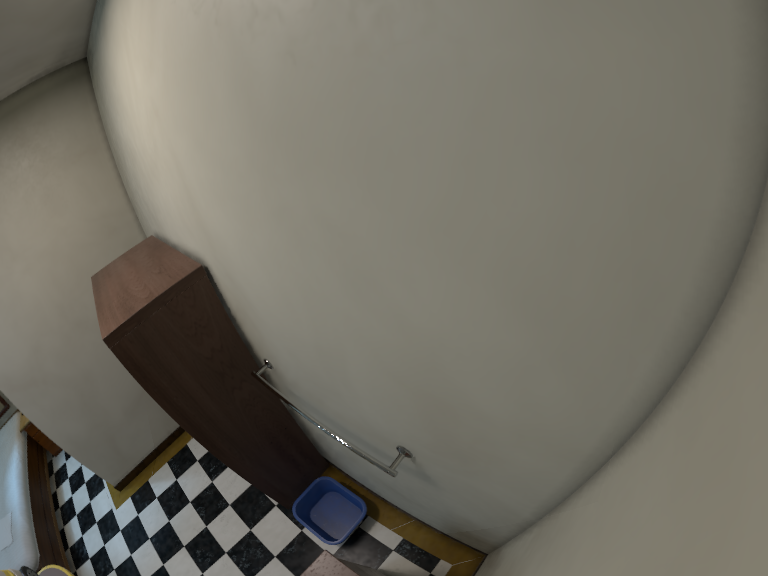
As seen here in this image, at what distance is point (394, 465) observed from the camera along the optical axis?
2.254 feet

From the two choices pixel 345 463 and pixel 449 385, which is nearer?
pixel 449 385

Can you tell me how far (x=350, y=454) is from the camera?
3.784ft

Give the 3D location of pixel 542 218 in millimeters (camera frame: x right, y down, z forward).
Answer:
(123, -54, 221)

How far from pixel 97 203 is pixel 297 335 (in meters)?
1.618

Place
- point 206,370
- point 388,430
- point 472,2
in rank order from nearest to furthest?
point 472,2 → point 388,430 → point 206,370

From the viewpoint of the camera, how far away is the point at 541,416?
347 millimetres

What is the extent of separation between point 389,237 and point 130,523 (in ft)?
8.909

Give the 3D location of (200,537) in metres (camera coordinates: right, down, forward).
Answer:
(-1.149, 1.562, 1.303)

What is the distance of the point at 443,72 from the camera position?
19.8cm

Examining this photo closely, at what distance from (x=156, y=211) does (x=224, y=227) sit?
2.308 feet

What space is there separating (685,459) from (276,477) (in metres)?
1.669

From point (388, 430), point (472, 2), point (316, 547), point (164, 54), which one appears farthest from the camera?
point (316, 547)

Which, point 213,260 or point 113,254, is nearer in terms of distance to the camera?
point 213,260

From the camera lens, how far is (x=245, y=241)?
1.895 feet

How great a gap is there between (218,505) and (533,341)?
2179 millimetres

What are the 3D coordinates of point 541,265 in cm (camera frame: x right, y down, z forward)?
(13.3, -1.9, 24.4)

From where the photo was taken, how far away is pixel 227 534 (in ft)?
4.399

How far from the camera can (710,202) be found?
0.124 metres

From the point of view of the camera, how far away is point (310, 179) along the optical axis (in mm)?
359

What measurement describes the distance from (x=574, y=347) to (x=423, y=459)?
0.559 metres

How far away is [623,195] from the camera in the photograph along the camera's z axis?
0.169 metres

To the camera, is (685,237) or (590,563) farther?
(590,563)
